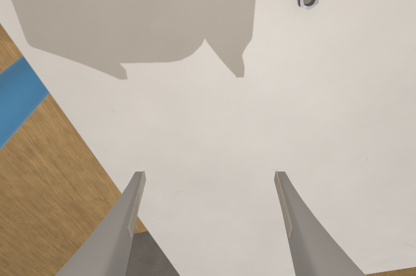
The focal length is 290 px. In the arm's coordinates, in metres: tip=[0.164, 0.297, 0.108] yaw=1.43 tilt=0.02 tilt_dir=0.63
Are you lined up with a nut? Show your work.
Nut: at (312, 3)
Going straight down, the gripper lands at: (208, 108)
Offset right in the image ≈ 0.056 m
Offset up in the image ≈ 0.070 m
Image right, in the arm's axes = (cos(yaw), sin(yaw)) = (cos(1.43), sin(1.43)) = (0.140, 0.990)
Image up, in the arm's axes = (-sin(yaw), cos(yaw)) = (-0.990, 0.140)
Move = offset right * image right + offset up * image up = 0.056 * (0.140, 0.990) + 0.070 * (-0.990, 0.140) = (-0.061, 0.065) m
Target = tip + move = (0.164, 0.297) + (-0.061, 0.065) = (0.103, 0.362) m
Length of the move = sqrt((-0.061)^2 + 0.065^2) = 0.089 m
Lined up (within 0.02 m)? 0.089 >= 0.02, so no
